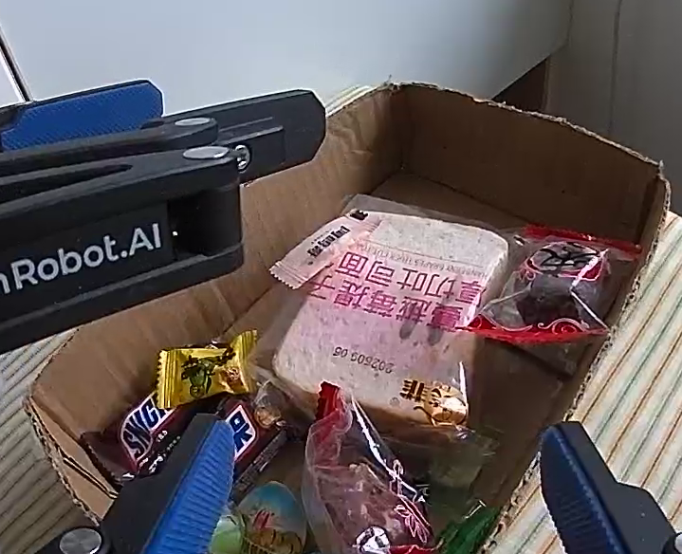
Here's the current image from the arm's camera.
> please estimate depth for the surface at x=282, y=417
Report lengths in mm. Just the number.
224
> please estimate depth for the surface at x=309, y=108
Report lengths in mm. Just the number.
142
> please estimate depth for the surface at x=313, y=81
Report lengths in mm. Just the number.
424
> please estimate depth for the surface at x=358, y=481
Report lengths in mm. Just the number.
178
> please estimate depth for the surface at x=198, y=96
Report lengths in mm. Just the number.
357
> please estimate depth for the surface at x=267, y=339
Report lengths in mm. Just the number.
235
